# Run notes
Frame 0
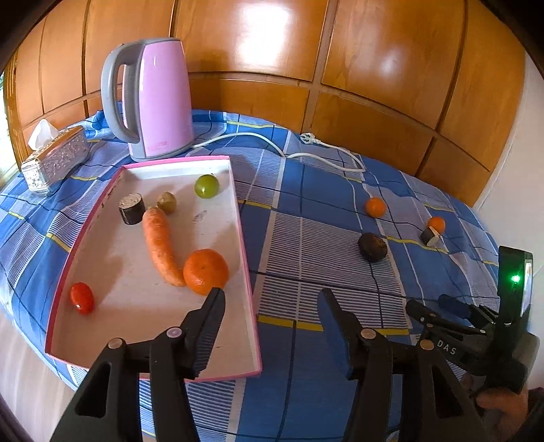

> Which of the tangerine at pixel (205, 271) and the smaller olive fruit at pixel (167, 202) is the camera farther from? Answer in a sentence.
The smaller olive fruit is farther.
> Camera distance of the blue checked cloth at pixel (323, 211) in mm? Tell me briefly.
About 298 mm from the camera.
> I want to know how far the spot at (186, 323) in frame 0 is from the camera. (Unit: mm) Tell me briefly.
79 mm from the camera.
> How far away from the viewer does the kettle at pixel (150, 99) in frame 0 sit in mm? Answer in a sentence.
I'd estimate 247 mm.
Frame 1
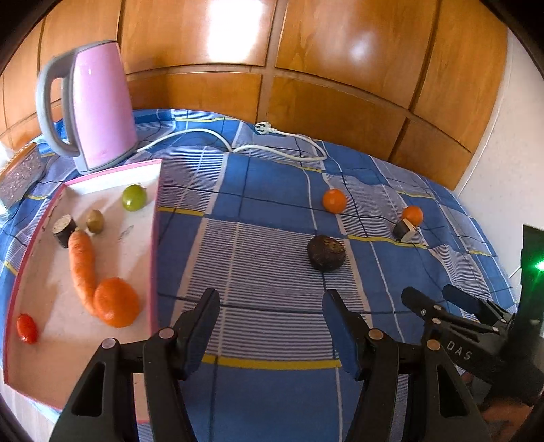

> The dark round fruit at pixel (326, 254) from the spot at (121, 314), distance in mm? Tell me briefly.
Around 189 mm, point to point.
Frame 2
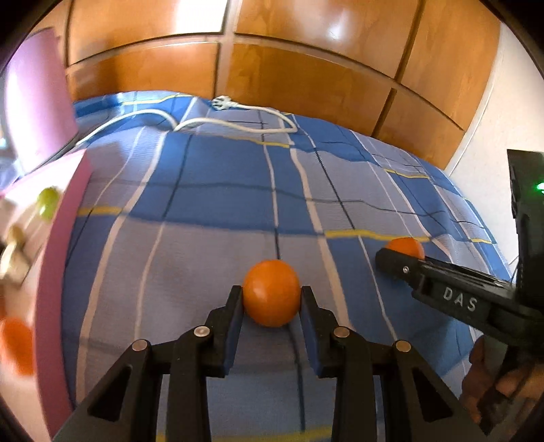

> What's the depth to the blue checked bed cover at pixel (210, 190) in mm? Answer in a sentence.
That's 186 mm.
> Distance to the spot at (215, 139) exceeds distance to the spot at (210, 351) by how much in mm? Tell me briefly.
164 mm, approximately.
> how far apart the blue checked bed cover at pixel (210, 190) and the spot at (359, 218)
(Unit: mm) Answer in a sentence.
It's about 154 mm.
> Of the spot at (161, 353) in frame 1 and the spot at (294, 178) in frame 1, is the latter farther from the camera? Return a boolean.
True
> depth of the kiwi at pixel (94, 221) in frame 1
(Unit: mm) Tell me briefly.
Roughly 172 mm from the viewpoint.
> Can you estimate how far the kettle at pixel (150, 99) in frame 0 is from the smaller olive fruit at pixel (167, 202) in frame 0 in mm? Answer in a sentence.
That's roughly 203 mm.
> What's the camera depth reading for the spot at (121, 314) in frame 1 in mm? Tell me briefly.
112 mm from the camera.
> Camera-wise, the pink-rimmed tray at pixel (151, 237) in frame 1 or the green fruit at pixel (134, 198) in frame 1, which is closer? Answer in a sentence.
The pink-rimmed tray is nearer.
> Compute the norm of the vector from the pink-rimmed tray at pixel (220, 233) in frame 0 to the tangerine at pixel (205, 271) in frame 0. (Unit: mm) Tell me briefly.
About 81 mm apart.
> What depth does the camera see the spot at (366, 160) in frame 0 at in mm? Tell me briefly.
Roughly 471 mm.
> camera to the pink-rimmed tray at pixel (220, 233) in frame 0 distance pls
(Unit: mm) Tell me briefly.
Roughly 229 mm.
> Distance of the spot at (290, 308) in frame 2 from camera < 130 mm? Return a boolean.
True
